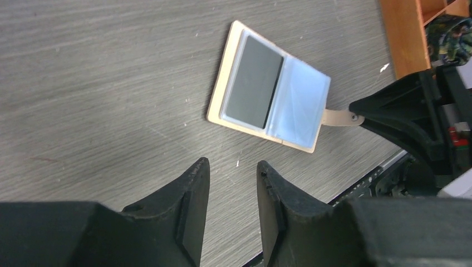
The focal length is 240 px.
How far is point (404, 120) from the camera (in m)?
0.228
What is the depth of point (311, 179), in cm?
31.8
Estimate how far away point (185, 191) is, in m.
0.091
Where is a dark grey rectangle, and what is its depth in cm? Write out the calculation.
Location: (251, 94)
Endpoints: (243, 121), (266, 46)
Size in the image = √((266 − 243)² + (121 − 46)²) = 78 px
True size ≈ 8.4 cm
Depth = focal length × true size ÷ size in the image = 240 × 8.4 ÷ 78 = 25.8 cm
